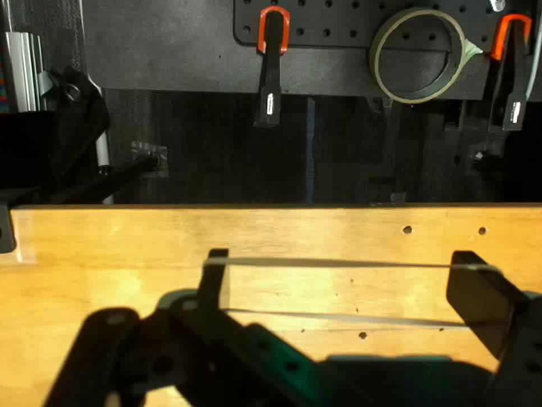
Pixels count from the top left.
Question: Which is closer: pixel (530, 315), pixel (31, 31)? Answer in a sentence.
Answer: When pixel (530, 315) and pixel (31, 31) are compared by distance to the camera, the closer is pixel (530, 315).

Question: Which is closer: pixel (485, 277), pixel (335, 100)? Answer in a sentence.
Answer: When pixel (485, 277) and pixel (335, 100) are compared by distance to the camera, the closer is pixel (485, 277).

Question: Which is closer: pixel (30, 83), pixel (422, 27)? Answer in a sentence.
Answer: When pixel (30, 83) and pixel (422, 27) are compared by distance to the camera, the closer is pixel (422, 27).

Question: What's the depth to pixel (412, 157)? (Unit: centimeters) A rough figure will do. Answer in a sentence.
Answer: The picture puts pixel (412, 157) at a depth of 142 cm.

